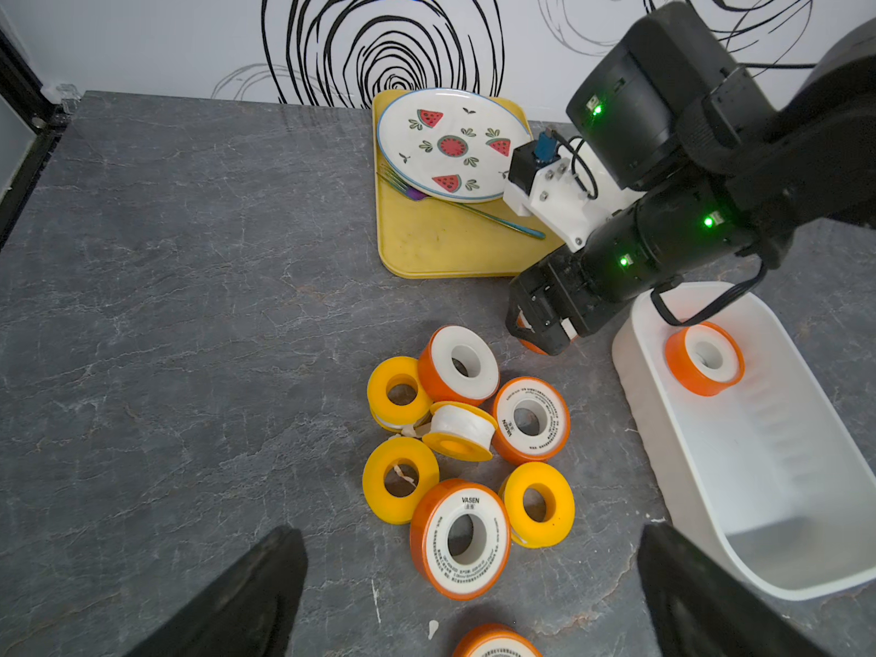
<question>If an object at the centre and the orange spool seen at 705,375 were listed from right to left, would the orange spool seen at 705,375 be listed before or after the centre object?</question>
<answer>Before.</answer>
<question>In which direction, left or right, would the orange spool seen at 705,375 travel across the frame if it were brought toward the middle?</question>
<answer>Left.</answer>
